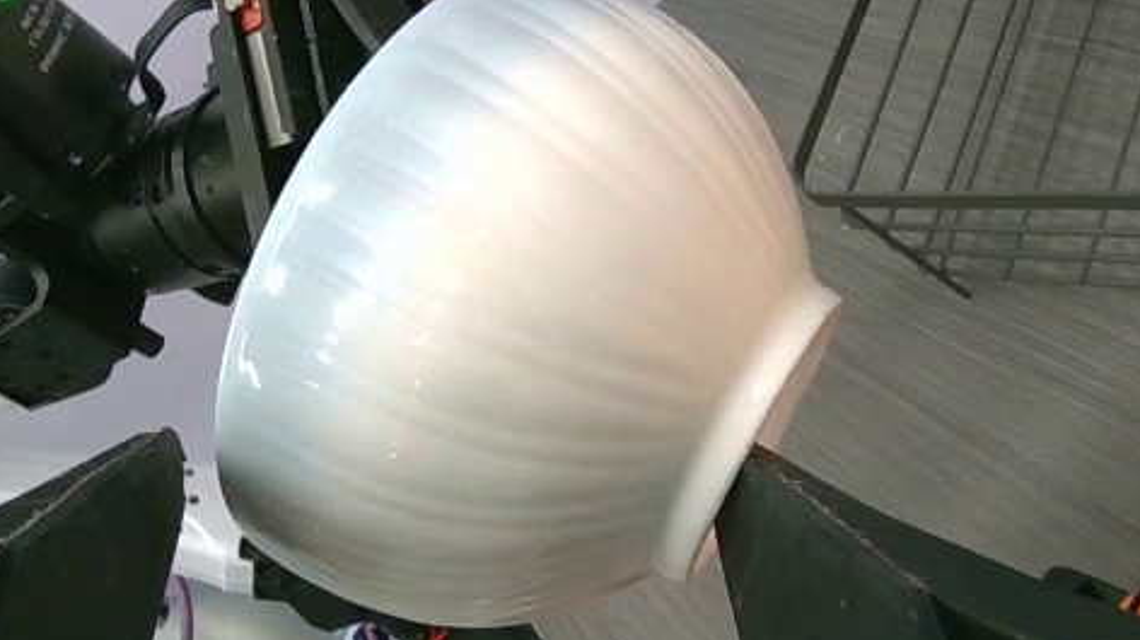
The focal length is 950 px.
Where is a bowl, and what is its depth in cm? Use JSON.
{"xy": [503, 298], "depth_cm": 12.0}
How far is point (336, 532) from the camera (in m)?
0.134
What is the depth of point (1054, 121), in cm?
45.6
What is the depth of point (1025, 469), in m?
0.397
